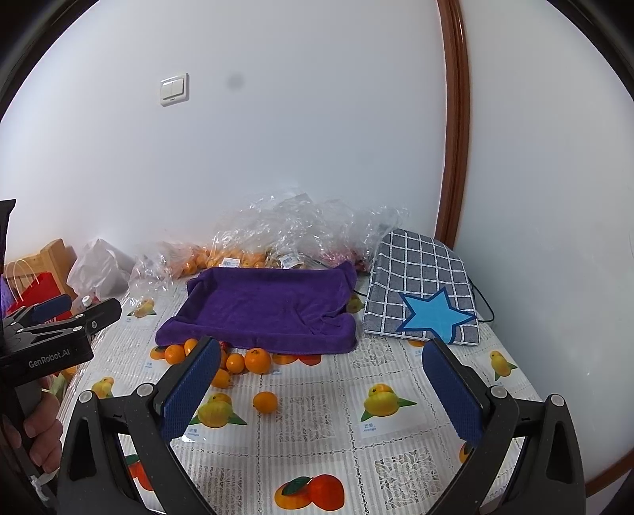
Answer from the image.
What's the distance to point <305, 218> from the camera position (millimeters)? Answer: Around 627 mm.
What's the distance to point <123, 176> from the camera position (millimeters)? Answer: Around 539 mm.
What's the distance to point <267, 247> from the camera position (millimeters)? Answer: Around 641 mm.
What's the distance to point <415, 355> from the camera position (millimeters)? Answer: Around 389 mm.
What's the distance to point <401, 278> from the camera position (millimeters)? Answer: Around 535 mm.
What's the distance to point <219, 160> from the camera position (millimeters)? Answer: Around 580 mm.
